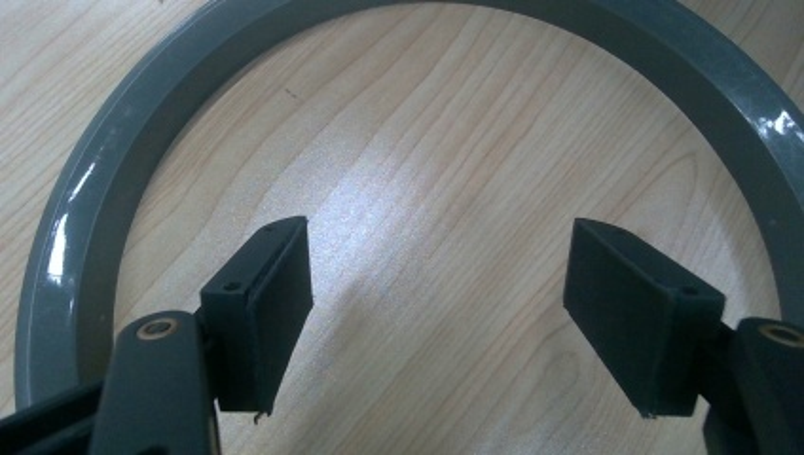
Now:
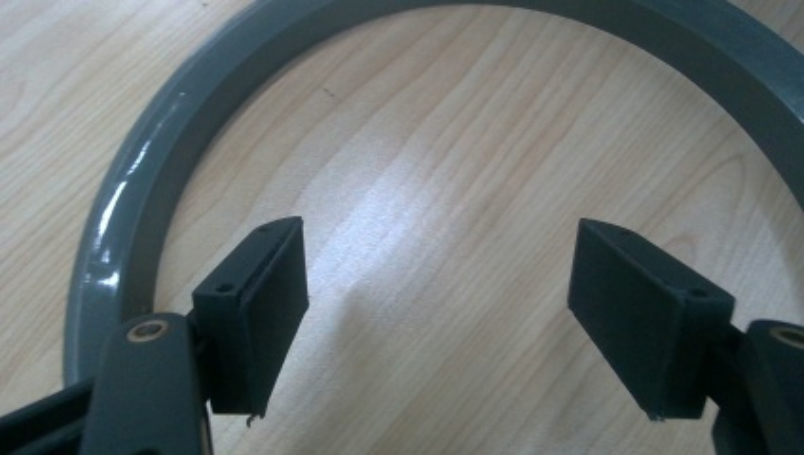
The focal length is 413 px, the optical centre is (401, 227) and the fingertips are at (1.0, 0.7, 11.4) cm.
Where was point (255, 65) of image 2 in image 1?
[213, 65]
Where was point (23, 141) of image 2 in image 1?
out of view
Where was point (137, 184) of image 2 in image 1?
[91, 191]
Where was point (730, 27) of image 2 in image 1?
[683, 28]
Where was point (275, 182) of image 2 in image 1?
[237, 186]
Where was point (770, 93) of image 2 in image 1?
[722, 95]
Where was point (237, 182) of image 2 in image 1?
[198, 187]
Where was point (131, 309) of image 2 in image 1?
[89, 320]
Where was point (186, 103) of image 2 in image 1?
[142, 105]
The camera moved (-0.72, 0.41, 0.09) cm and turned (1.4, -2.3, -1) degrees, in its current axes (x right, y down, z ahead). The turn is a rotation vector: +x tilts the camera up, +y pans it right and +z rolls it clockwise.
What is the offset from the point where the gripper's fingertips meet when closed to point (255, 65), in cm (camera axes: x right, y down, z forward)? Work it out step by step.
Match in image 1: (213, 65)
Lens distortion: small
Without the rotation = (213, 65) rotated by (-1.4, 2.3, 1) degrees = (237, 76)
Shift in x = 237 − 255 = -18 px
Pixels from centre = 237 − 401 = -164 px
Depth = (focal length × move right − pixels from centre × move ahead) / shift = (413 × (-0.72) − (-164) × 0.09) / (-18) = (-297.36 − (-14.76)) / (-18) = -282.6 / (-18) = 15.7 cm
Right of the camera = (x − centre x) × depth / focal length = (255 − 401) × 15.7 / 413 = -5.6 cm
Down from the camera = (y − centre y) × depth / focal length = (65 − 227) × 15.7 / 413 = -6.2 cm
From the fingertips = (right, down, depth) − fingertips = (-5.6, -6.2, 15.7) − (1.0, 0.7, 11.4) = (-6.6, -6.9, 4.3) cm
Is that point where the fingertips would close? no
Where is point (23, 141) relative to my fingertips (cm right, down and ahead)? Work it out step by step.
Match in image 1: out of view, so can't triangulate
Depth ≈ 15.9 cm
Right of the camera ≈ -14.7 cm
Down from the camera ≈ -3.4 cm
From the fingertips = (right, down, depth) − fingertips = (-14.7, -3.4, 15.9) − (1.0, 0.7, 11.4) = (-15.7, -4.1, 4.5) cm
Is that point where the fingertips would close? no
